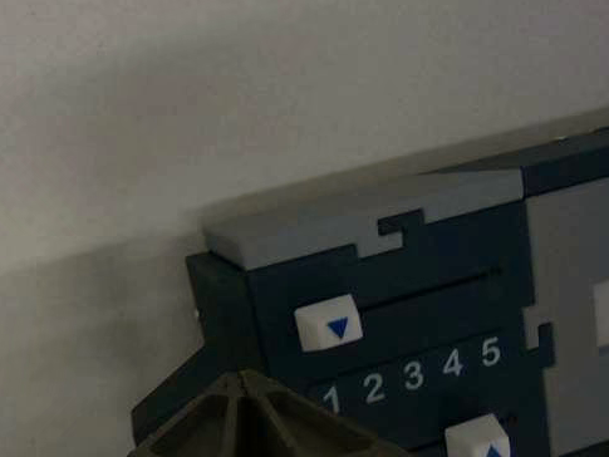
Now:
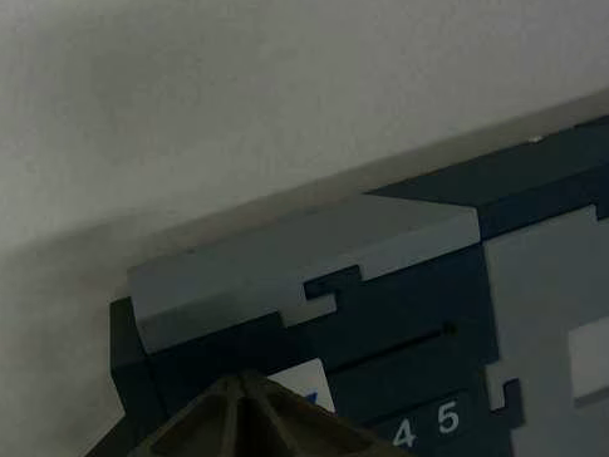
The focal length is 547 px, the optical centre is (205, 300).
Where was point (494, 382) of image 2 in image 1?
[530, 323]
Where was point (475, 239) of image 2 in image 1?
[518, 196]
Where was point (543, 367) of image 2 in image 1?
[572, 314]
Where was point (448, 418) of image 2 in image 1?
[491, 352]
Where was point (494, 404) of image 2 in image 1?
[529, 344]
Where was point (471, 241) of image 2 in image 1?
[515, 197]
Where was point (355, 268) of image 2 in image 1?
[420, 211]
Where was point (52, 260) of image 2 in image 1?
[134, 218]
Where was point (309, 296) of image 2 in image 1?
[381, 233]
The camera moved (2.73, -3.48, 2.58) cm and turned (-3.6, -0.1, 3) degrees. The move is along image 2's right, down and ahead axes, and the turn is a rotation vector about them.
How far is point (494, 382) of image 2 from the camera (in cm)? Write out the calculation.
Match in image 1: (530, 323)
Lens distortion: small
Without the rotation = (530, 323) rotated by (3.6, 0.1, -3) degrees = (531, 272)
Shift in y = 272 − 382 = -110 px
Pixels from centre = 272 − 300 = -28 px
Depth = (focal length × move down − pixels from centre × move ahead) ÷ shift = (547 × (-3.48) − (-28) × 2.58) ÷ (-110) = (-1903.56 − (-72.24)) ÷ (-110) = -1831.32 ÷ (-110) = 16.6 cm
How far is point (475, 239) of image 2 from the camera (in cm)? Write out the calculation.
Match in image 1: (518, 196)
Lens distortion: small
Without the rotation = (518, 196) rotated by (3.6, 0.1, -3) degrees = (517, 143)
Shift in y = 143 − 239 = -96 px
Pixels from centre = 143 − 300 = -157 px
Depth = (focal length × move down − pixels from centre × move ahead) ÷ shift = (547 × (-3.48) − (-157) × 2.58) ÷ (-96) = (-1903.56 − (-405.06)) ÷ (-96) = -1498.5 ÷ (-96) = 15.6 cm
